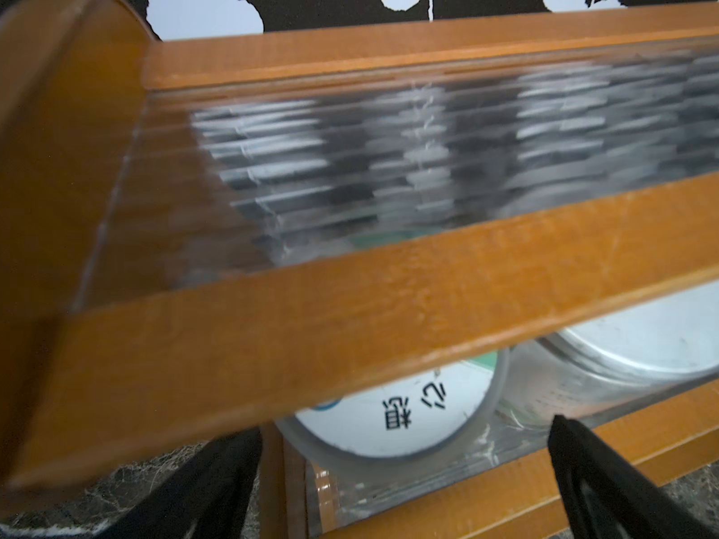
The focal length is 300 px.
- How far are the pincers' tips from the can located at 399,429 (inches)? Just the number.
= 0.6
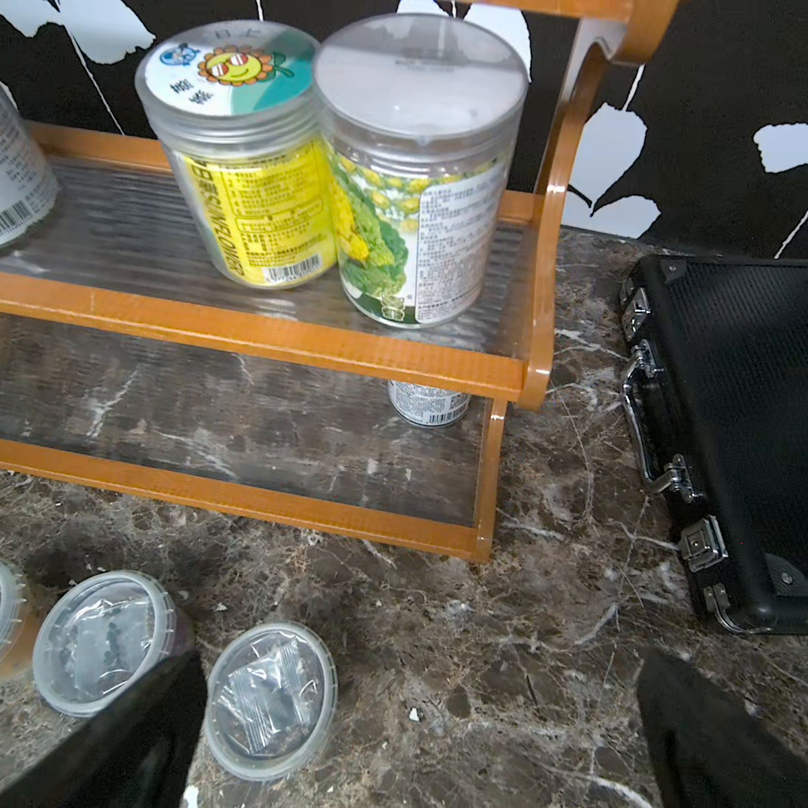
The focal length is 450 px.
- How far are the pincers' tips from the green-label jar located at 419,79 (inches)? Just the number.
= 7.4
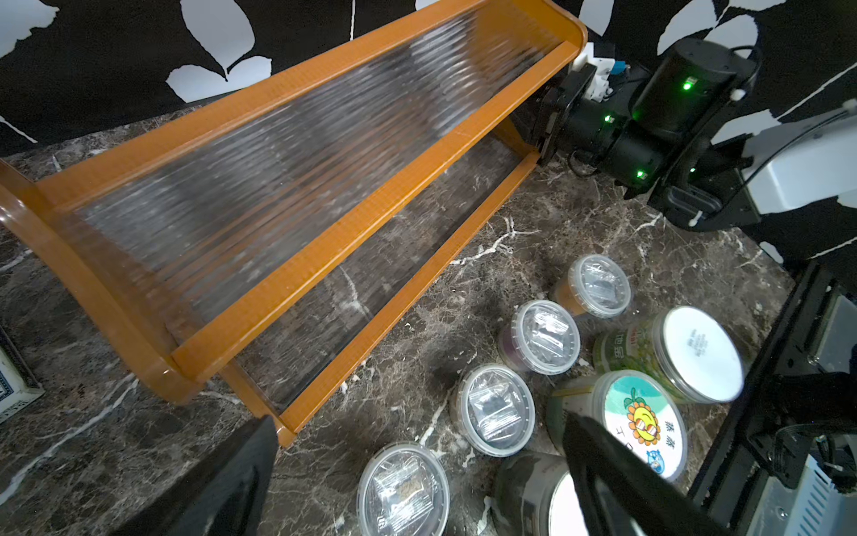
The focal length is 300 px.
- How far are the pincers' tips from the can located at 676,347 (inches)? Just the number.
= 12.1
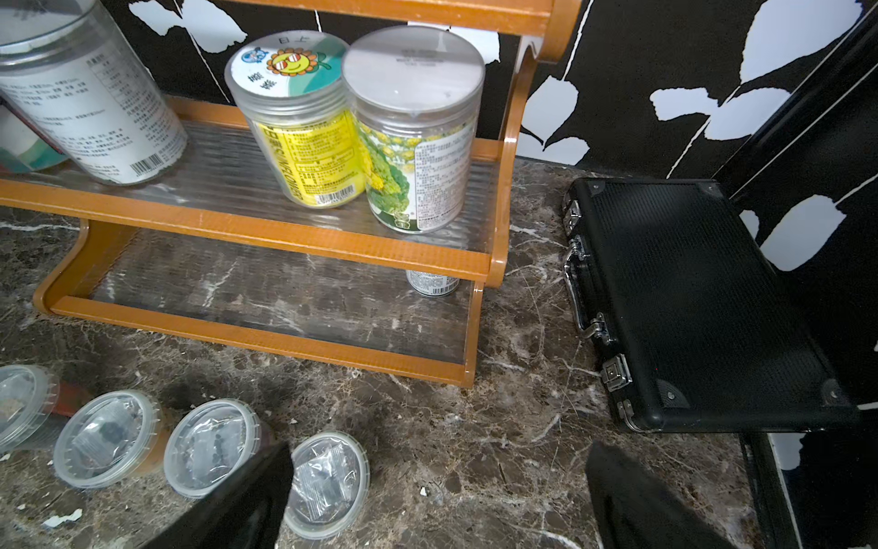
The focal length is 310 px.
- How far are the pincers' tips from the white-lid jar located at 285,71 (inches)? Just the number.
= 8.8
